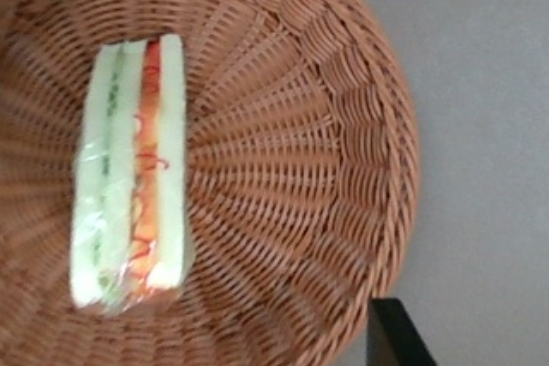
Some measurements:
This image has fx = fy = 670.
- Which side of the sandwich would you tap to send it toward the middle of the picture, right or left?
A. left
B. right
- A
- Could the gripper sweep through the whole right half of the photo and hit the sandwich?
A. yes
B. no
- B
